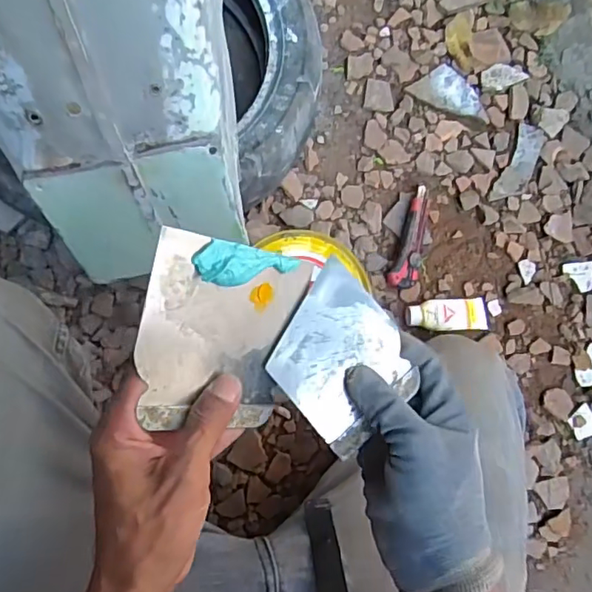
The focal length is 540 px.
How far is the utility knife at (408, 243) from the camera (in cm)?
75.3
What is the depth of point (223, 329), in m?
0.34
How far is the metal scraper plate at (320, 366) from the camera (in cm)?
37.6
